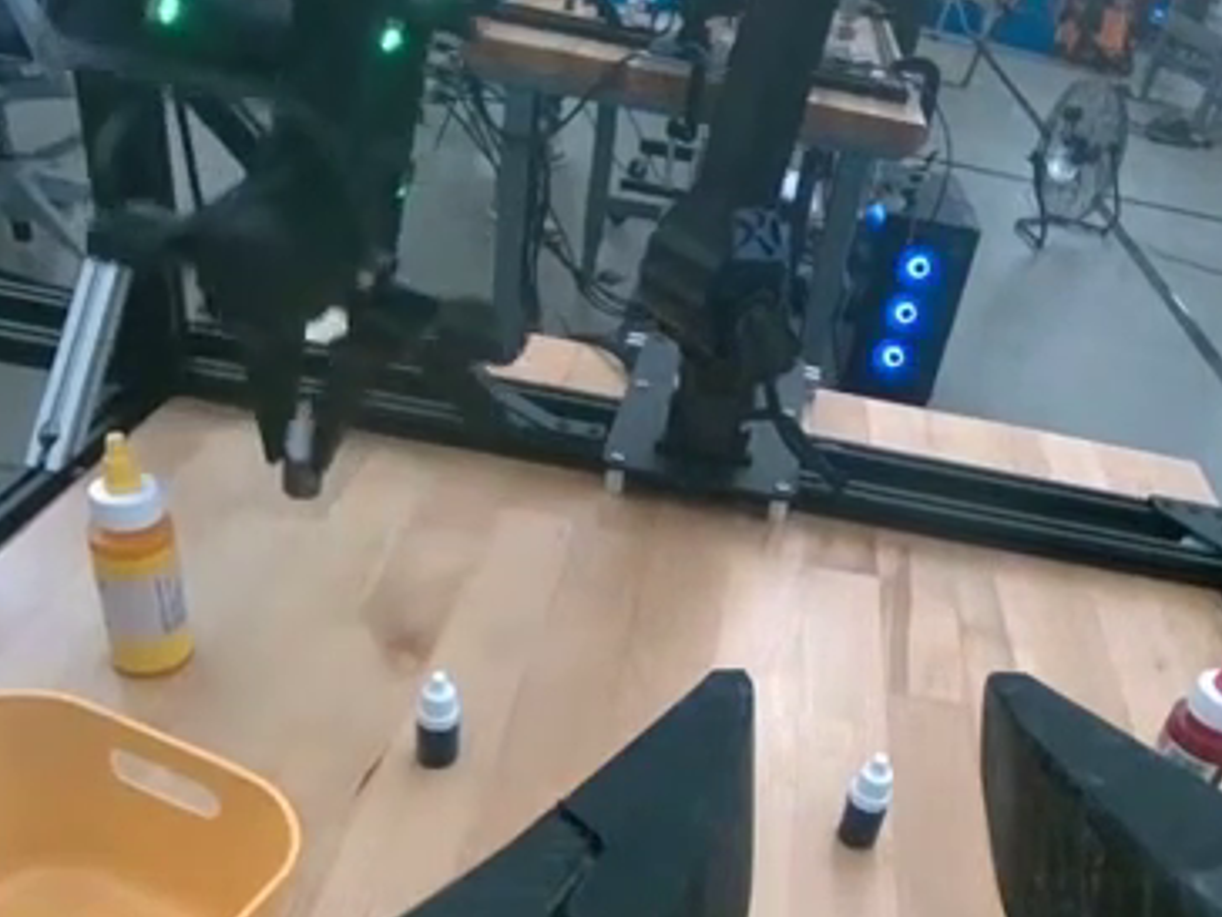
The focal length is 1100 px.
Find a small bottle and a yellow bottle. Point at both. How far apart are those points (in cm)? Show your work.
Small bottle: pixel (1210, 717), depth ≈ 48.8 cm
Yellow bottle: pixel (129, 515), depth ≈ 46.0 cm
Offset across the image ≈ 47.8 cm
Depth offset = 48.8 − 46.0 = 2.8 cm
Straight-line distance = √(offset across the image² + depth offset²) = √(47.8² + 2.8²) = 47.9 cm
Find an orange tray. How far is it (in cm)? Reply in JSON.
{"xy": [82, 831], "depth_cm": 40.6}
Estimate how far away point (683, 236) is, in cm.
64.1
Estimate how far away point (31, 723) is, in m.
0.384
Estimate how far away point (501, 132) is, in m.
1.974
